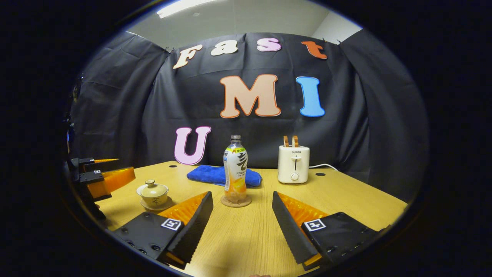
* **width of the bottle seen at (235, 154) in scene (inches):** 2.1
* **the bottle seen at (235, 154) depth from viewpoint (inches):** 11.4
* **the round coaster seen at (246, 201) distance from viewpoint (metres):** 0.316
